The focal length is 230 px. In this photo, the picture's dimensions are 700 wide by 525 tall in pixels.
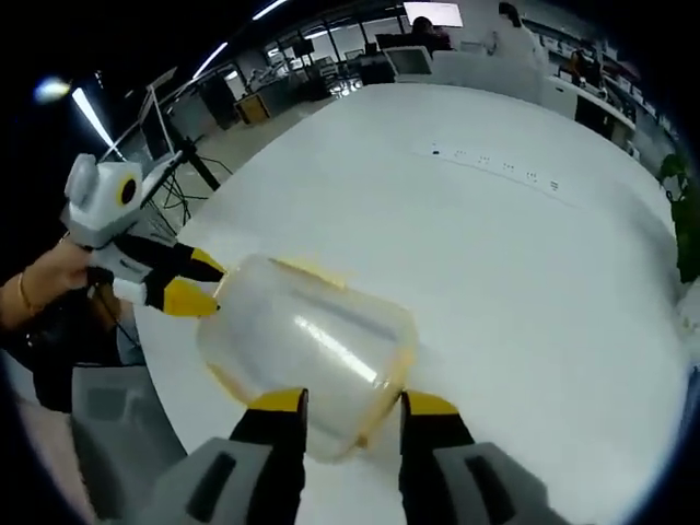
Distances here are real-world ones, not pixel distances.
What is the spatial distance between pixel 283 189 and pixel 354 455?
1.352 feet

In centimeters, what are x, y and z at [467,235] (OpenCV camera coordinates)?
(13.1, -5.0, 23.5)

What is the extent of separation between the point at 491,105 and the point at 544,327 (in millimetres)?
640

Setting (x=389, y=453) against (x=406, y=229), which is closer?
(x=389, y=453)

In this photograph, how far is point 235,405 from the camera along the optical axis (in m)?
0.204

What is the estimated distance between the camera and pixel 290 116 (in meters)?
3.175

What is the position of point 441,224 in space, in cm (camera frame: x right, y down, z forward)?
(10.5, -6.5, 25.2)

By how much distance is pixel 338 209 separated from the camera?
12.32 inches

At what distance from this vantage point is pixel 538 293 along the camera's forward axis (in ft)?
0.581

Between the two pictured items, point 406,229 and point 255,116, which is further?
point 255,116

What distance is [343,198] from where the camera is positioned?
32.2 centimetres

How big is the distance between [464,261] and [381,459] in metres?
0.205

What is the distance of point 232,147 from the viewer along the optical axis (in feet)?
10.369

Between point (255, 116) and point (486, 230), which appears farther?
point (255, 116)

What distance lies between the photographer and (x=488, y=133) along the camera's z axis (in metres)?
0.338

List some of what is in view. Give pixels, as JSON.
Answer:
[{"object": "container", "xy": [306, 350]}]

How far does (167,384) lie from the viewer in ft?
0.790

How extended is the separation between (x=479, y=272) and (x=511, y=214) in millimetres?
106
